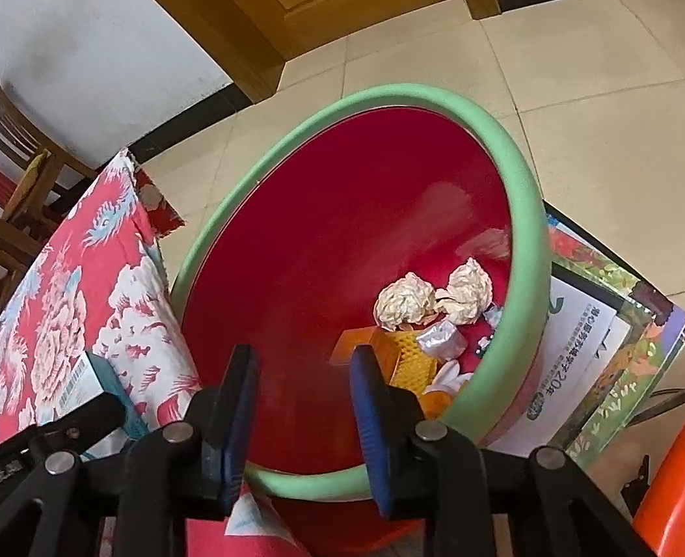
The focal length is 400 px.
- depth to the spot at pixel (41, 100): 1.4m
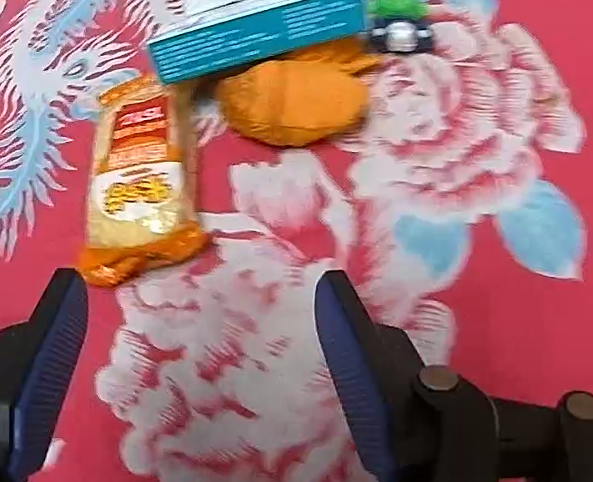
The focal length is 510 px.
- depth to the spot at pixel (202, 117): 0.2m
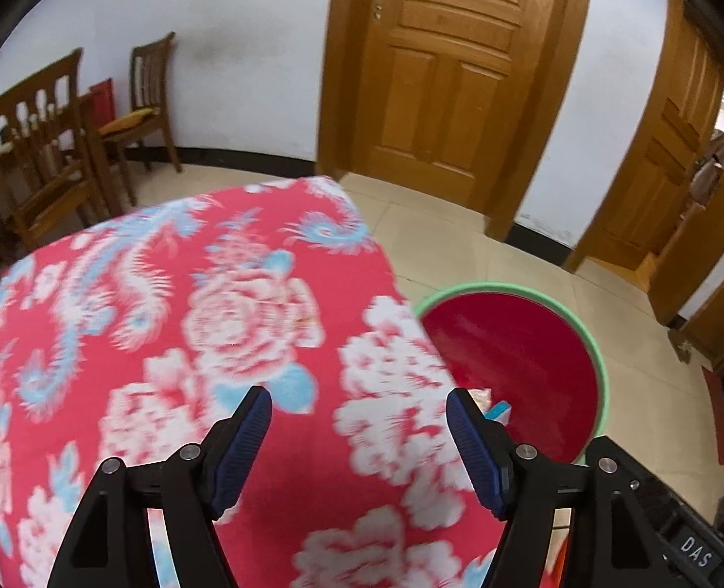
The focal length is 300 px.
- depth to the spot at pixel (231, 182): 1.5m
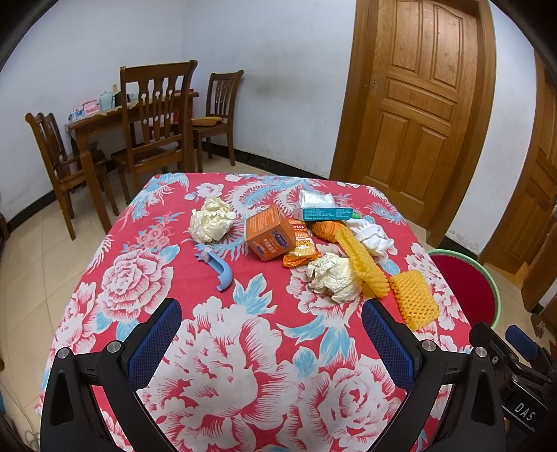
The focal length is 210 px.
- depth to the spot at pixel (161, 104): 0.8m
